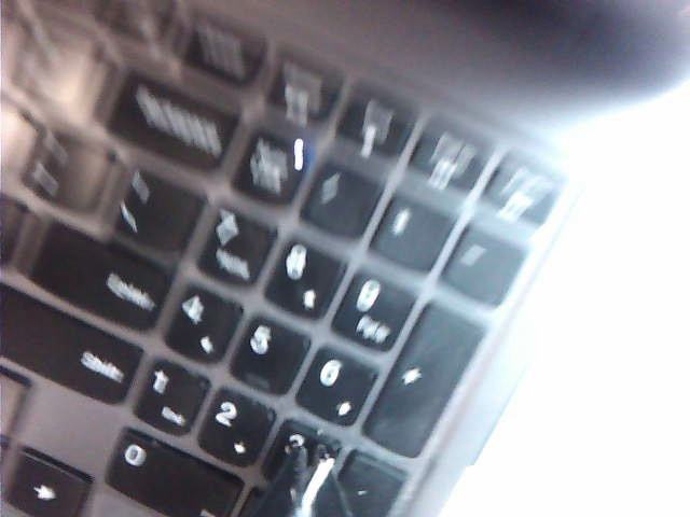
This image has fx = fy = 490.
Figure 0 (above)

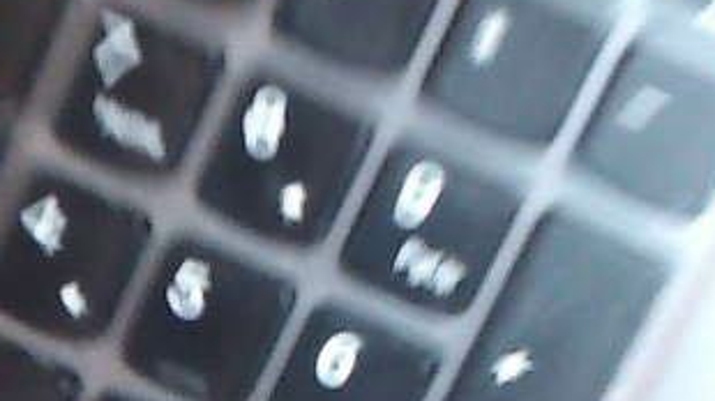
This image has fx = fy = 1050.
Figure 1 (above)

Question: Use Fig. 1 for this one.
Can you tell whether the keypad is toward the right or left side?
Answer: Left

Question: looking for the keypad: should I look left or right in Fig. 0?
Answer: Left

